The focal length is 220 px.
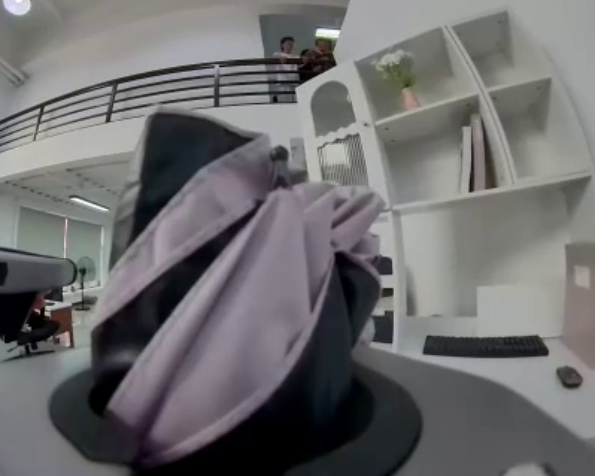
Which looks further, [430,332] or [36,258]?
[430,332]

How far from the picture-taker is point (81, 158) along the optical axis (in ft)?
6.279

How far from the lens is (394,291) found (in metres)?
0.775

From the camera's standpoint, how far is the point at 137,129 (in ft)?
6.686

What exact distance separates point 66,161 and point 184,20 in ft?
9.662

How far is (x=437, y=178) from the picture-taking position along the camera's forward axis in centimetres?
91.6

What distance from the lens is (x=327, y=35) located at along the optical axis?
299.8 cm

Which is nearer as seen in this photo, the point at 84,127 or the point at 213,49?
the point at 84,127

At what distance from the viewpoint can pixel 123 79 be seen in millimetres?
2131

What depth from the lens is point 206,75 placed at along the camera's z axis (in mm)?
2370

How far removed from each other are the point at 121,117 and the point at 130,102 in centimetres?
25.5

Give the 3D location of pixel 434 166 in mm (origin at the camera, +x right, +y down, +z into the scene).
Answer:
(595, -287, 918)

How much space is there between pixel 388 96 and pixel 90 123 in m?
3.656

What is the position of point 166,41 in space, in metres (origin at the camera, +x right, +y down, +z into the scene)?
(-1.809, -3.074, 2.324)

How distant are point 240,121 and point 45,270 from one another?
8.273 feet

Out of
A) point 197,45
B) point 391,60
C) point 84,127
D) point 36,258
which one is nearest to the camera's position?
point 36,258

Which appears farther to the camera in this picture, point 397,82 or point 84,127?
point 84,127

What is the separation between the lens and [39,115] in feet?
5.889

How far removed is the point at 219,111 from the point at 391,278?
7.808 ft

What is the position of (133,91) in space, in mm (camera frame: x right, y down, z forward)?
(-2157, -2070, 2190)

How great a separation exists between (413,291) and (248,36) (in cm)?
382.4

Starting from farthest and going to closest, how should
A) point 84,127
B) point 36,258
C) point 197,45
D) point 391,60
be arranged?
point 197,45
point 84,127
point 391,60
point 36,258

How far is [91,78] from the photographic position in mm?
2052
